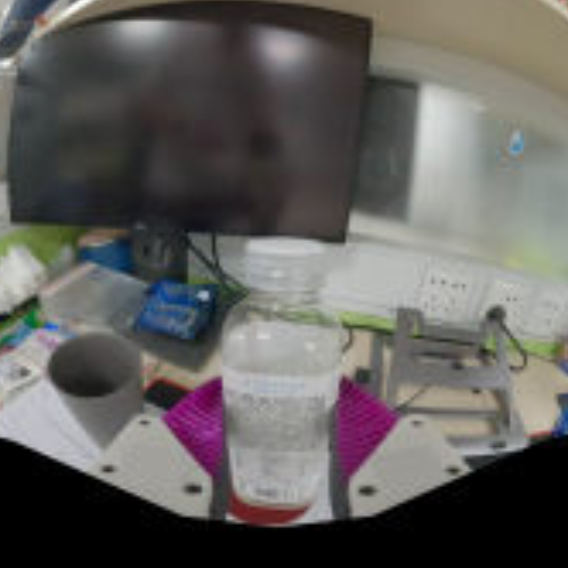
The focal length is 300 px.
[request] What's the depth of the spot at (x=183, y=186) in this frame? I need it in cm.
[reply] 35.0
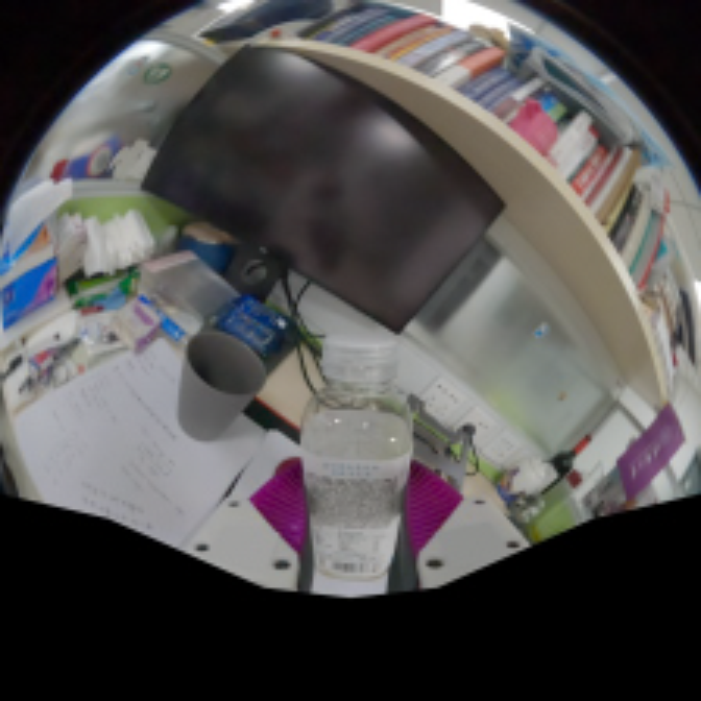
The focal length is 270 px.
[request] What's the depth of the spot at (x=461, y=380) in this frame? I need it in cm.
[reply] 55.4
